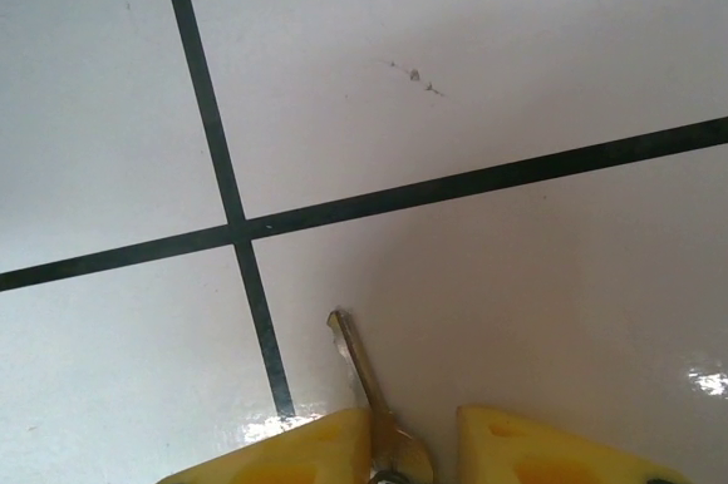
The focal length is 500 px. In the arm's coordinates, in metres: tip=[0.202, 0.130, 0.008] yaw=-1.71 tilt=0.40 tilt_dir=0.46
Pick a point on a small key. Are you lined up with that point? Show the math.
Small key: pixel (397, 450)
Spot straight below the gripper: (412, 432)
Gap right in the image ≈ -0.003 m
Gap up in the image ≈ -0.003 m
Image right, in the arm's axes = (cos(yaw), sin(yaw)) = (cos(-1.71), sin(-1.71)) = (-0.139, -0.990)
Image up, in the arm's axes = (-sin(yaw), cos(yaw)) = (0.990, -0.139)
Move = gap right · image right + gap up · image up = -0.003 · (-0.139, -0.990) + (-0.003) · (0.990, -0.139) = (-0.003, 0.003) m
Target = tip + move = (0.202, 0.130) + (-0.003, 0.003) = (0.199, 0.133) m
Distance to move = √((-0.003)² + 0.003²) = 0.004 m
Lined up (within 0.02 m)? 0.004 < 0.02, so yes
